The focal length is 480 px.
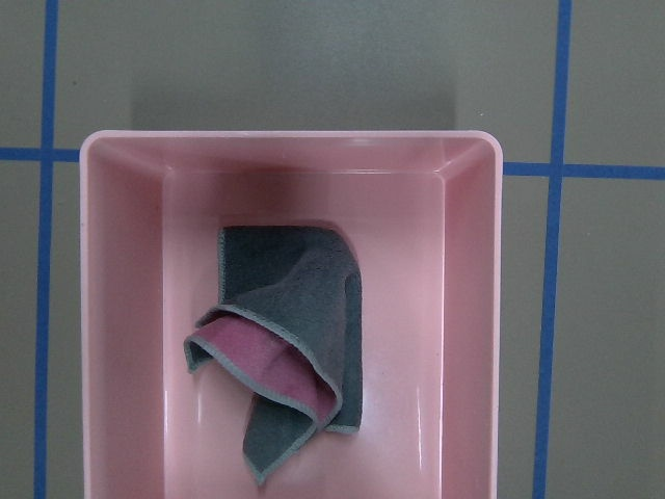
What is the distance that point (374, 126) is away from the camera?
15.03 inches

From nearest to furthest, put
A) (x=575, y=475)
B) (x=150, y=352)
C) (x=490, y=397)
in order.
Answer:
1. (x=490, y=397)
2. (x=150, y=352)
3. (x=575, y=475)

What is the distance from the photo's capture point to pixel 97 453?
11.64 inches

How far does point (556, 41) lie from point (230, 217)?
0.29 m

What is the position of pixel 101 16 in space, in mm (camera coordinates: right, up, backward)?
(-185, 184, -380)

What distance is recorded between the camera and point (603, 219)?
1.253ft

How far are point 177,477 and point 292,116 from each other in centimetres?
30.5

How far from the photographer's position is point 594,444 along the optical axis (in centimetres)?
38.8

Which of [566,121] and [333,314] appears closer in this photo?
[333,314]

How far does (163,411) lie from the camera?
386mm

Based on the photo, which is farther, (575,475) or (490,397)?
(575,475)

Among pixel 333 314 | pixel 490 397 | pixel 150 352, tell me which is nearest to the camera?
pixel 490 397

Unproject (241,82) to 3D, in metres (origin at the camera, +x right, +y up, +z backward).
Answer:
(-0.073, 0.131, -0.381)

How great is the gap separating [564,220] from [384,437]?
8.86 inches

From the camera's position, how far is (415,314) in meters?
0.38

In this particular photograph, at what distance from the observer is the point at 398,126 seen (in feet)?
1.25

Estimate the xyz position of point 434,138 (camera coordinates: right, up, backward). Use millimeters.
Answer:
(60, 65, -285)

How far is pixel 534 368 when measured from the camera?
0.39m

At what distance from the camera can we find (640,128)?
0.38 meters

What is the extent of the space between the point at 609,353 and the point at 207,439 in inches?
13.03

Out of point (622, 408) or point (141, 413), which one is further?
point (622, 408)

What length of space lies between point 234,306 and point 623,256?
0.31m

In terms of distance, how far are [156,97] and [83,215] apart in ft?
0.46
